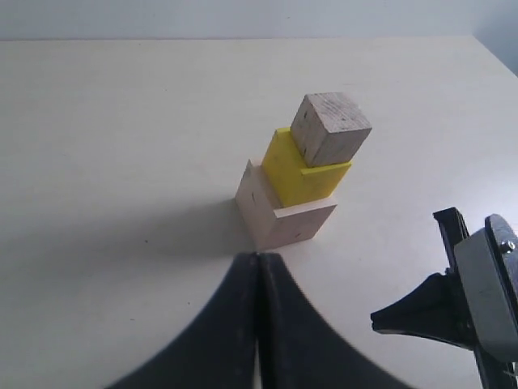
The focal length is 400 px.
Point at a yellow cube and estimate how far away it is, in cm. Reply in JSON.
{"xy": [299, 184], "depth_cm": 39.1}
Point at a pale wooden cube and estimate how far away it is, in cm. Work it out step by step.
Position in the image: (329, 126)
Edge pixels: (292, 133), (368, 121)
Size in the image = sqrt((368 - 292)**2 + (133 - 121)**2) = 77 px
Actual size ~ 7.3 cm
Distance = focal length * actual size / size in the image = 400 * 7.3 / 77 = 37.9 cm
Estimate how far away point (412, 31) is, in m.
0.898
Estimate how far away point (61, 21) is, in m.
0.590
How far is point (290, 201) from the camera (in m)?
0.415
